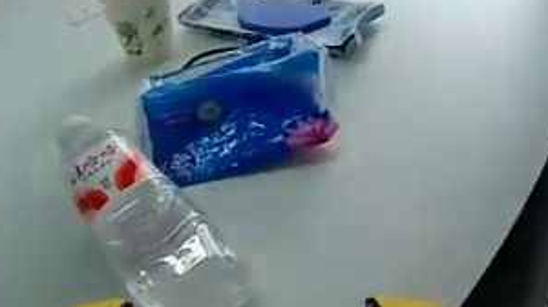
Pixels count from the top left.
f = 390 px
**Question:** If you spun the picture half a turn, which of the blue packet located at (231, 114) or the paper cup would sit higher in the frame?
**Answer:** the blue packet

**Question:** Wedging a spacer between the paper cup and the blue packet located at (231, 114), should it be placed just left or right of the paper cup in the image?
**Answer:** right

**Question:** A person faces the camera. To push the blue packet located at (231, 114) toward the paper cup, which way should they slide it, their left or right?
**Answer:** right

